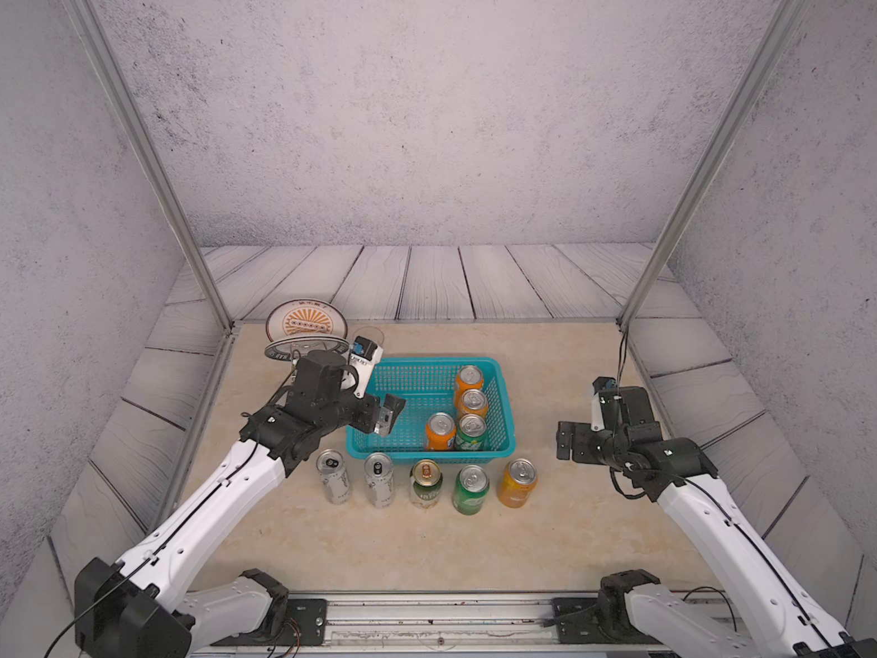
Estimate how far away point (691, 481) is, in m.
0.486
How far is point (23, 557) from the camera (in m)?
0.606
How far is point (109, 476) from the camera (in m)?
0.778
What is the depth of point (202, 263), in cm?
109.7
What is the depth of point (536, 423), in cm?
102.2
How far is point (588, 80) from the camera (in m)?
0.806
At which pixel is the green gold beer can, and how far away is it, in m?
(425, 475), 0.812 m
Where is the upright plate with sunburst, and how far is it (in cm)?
(290, 316), 103.4 cm
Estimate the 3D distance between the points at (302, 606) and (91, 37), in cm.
106.1
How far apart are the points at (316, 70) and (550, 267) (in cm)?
71.7
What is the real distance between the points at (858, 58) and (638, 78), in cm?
30.0
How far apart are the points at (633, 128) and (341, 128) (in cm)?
60.4
